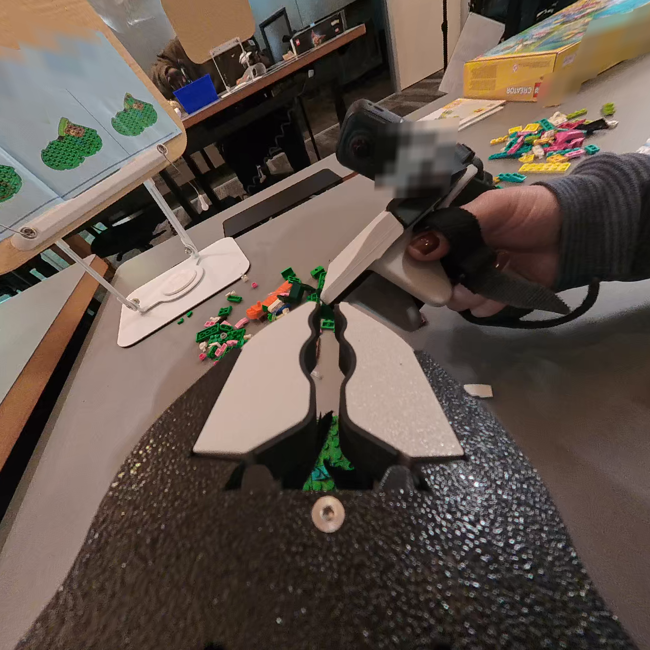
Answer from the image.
Operator: how far apart the green baseplate seen at (323, 456) and the instruction board seen at (70, 141)
[metres]
Robot: 0.437 m
Operator: how far apart the yellow box seen at (510, 73) and the point at (340, 122)
[metres]
Robot: 1.653 m
Operator: how far apart the point at (245, 267) and the point at (552, 443)
[metres]
Robot: 0.397 m
Operator: how far apart the point at (644, 565) and the point at (616, 107)
[metres]
Robot: 0.527 m
Operator: how far apart the point at (386, 113) and the point at (381, 270)
[metres]
Robot: 0.137 m
Operator: From the camera's point of view, how much farther is the instruction board seen at (70, 141) than the point at (552, 443), in metres?
Robot: 0.151 m
